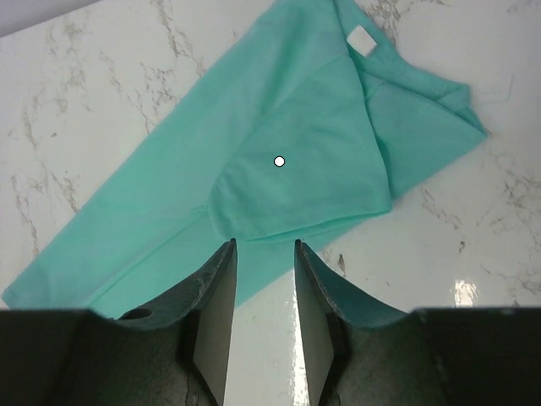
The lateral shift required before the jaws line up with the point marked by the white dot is 1.3 centimeters right.
